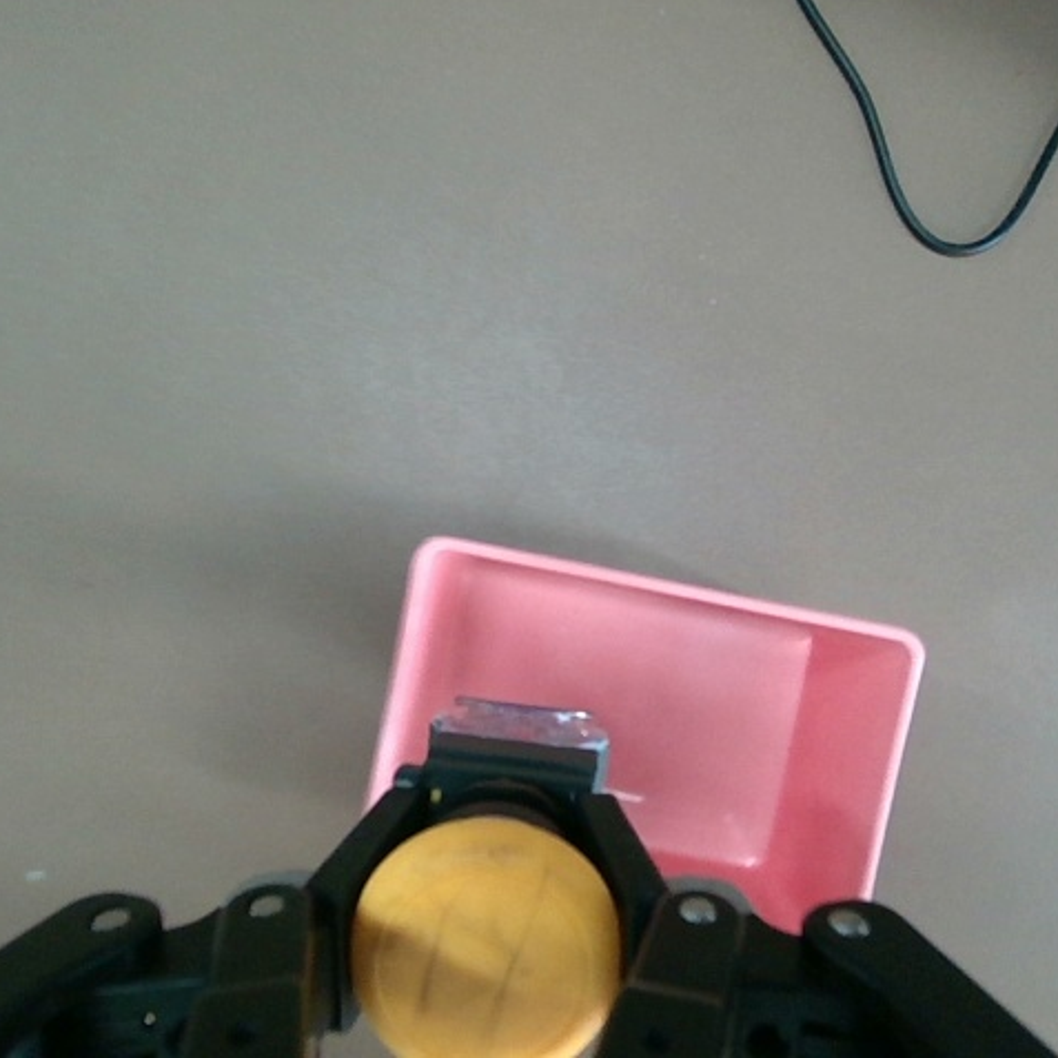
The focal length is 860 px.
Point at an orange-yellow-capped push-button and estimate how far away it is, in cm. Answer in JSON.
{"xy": [484, 941], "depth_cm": 11.9}
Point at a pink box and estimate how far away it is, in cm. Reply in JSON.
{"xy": [757, 715], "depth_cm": 30.9}
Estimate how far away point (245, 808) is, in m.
0.307
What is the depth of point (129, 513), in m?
0.302
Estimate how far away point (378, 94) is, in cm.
29.9
